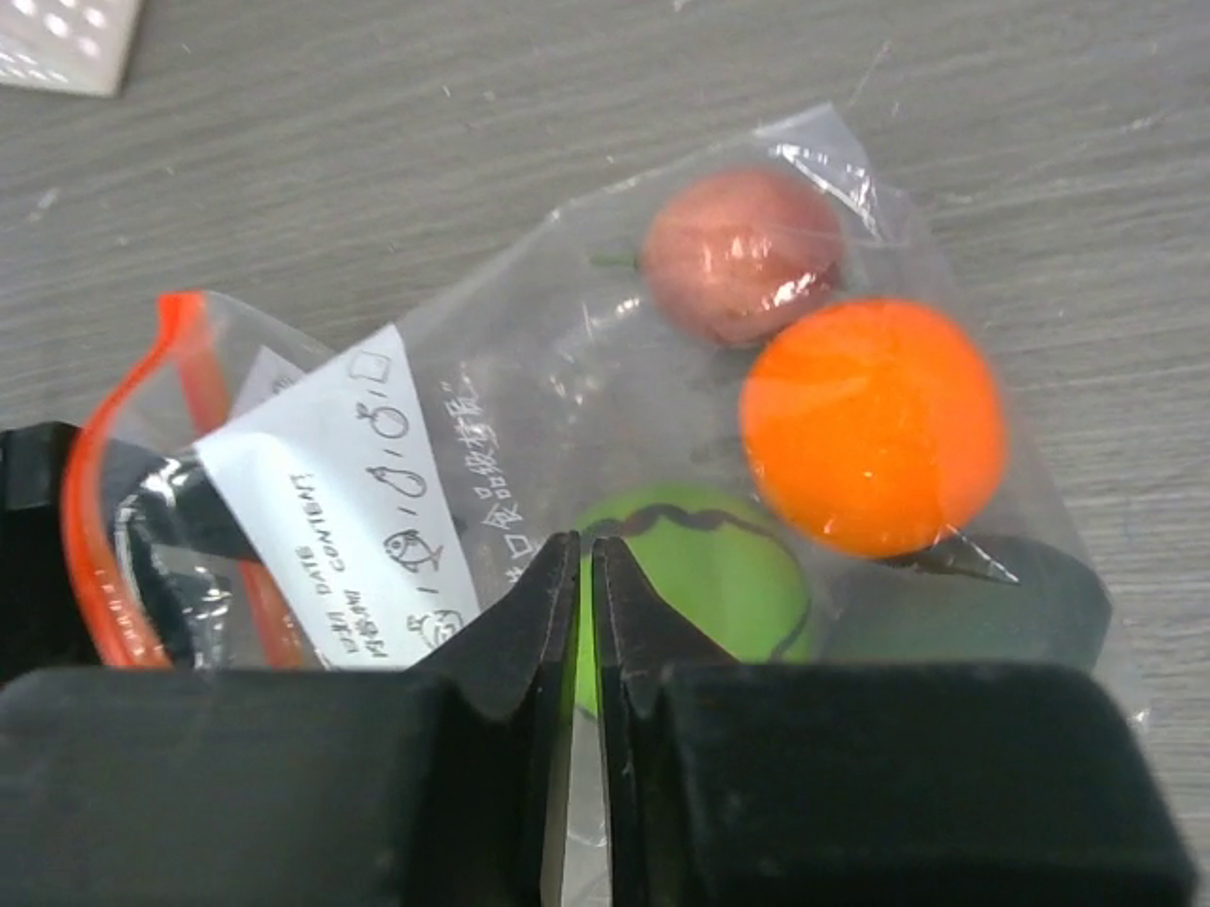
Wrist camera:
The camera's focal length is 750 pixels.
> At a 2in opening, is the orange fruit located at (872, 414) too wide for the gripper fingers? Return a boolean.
True
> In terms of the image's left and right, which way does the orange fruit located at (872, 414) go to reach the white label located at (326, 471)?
left
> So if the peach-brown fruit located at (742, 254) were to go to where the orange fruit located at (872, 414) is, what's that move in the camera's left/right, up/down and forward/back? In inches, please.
right 1.2, then down 2.1, then back 1.2
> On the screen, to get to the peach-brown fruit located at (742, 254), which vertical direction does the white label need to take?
up
